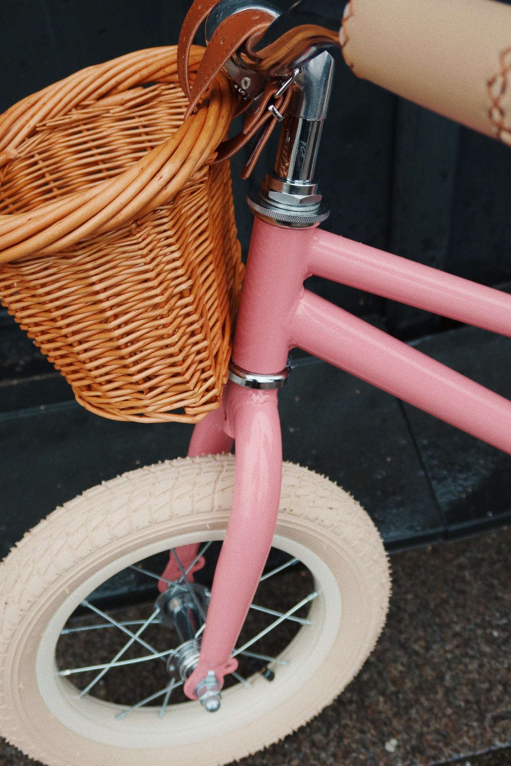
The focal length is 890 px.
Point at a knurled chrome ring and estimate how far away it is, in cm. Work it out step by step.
Position in the image: (286, 215)
Endpoints: (248, 206), (325, 220)
Size in pixels = sqrt((325 - 248)^2 + (220 - 206)^2) = 78 px
Physical size: about 4.0 cm
Depth = focal length * physical size / size in pixels = 890 * 4.0 / 78 = 45.6 cm
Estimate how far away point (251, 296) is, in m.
0.500
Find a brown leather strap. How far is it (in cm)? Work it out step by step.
Position in the image: (226, 47)
Endpoints: (186, 116), (256, 11)
Size in pixels = sqrt((256 - 186)^2 + (116 - 11)^2) = 126 px
Physical size: about 5.8 cm
Depth = focal length * physical size / size in pixels = 890 * 5.8 / 126 = 41.0 cm
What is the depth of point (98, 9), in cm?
80.4
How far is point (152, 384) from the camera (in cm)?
47.2
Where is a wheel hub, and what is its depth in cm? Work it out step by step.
Position in the image: (187, 628)
Endpoints: (176, 582), (205, 709)
Size in pixels = sqrt((205 - 176)^2 + (709 - 582)^2) = 130 px
Physical size: about 9.5 cm
Depth = focal length * physical size / size in pixels = 890 * 9.5 / 130 = 65.0 cm
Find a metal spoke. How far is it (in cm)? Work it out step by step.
Position in the image: (116, 664)
Endpoints: (58, 673), (175, 650)
Size in pixels = sqrt((175 - 58)^2 + (673 - 650)^2) = 119 px
Physical size: about 8.2 cm
Depth = focal length * physical size / size in pixels = 890 * 8.2 / 119 = 61.3 cm
